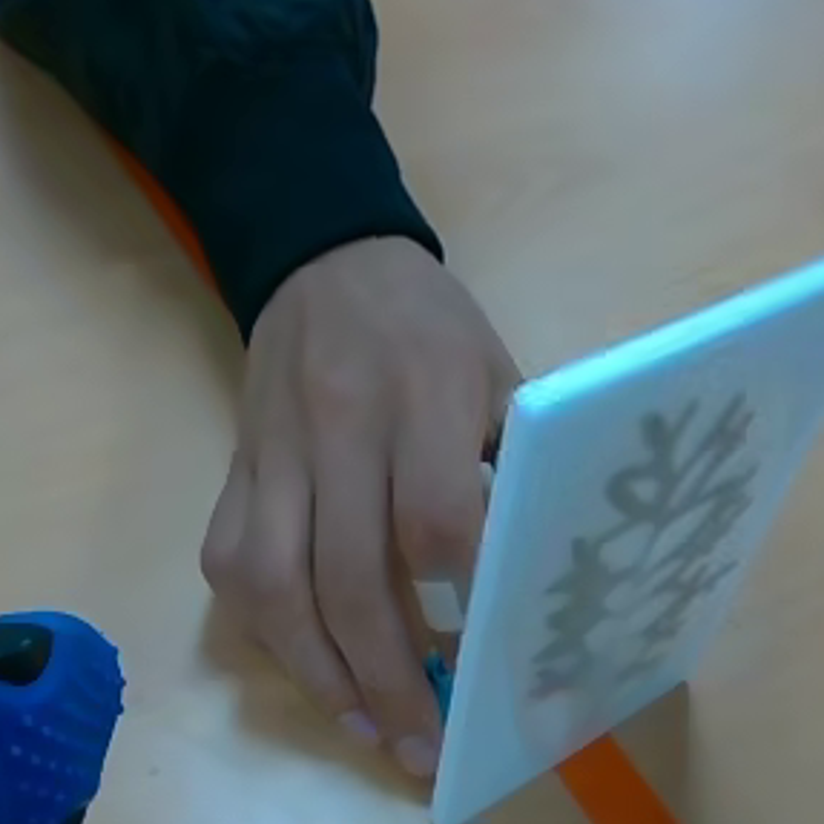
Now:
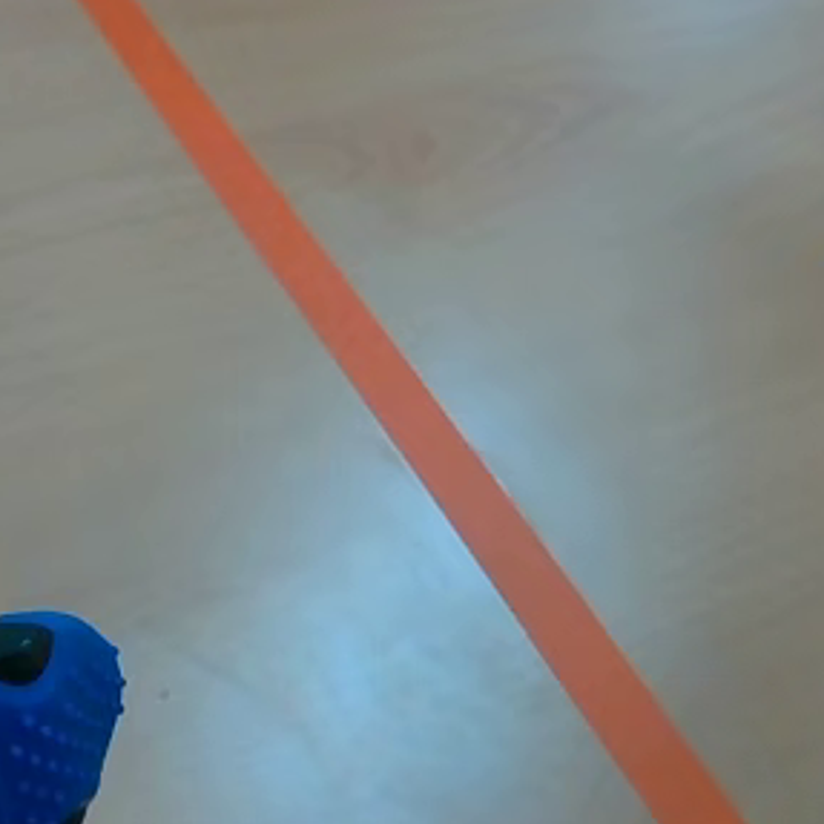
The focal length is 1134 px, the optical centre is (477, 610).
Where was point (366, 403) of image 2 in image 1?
hidden
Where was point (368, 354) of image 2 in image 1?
hidden
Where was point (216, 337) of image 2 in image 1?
[202, 421]
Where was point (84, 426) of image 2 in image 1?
[77, 513]
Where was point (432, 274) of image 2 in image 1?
hidden
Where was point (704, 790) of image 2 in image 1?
out of view
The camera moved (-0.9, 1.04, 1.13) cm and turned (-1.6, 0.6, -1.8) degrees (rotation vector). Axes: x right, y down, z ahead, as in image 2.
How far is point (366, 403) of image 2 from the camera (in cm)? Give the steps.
In image 1: hidden, so can't triangulate
Estimated depth ≈ 32.4 cm
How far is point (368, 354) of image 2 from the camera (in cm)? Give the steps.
In image 1: hidden, so can't triangulate
Estimated depth ≈ 33.3 cm
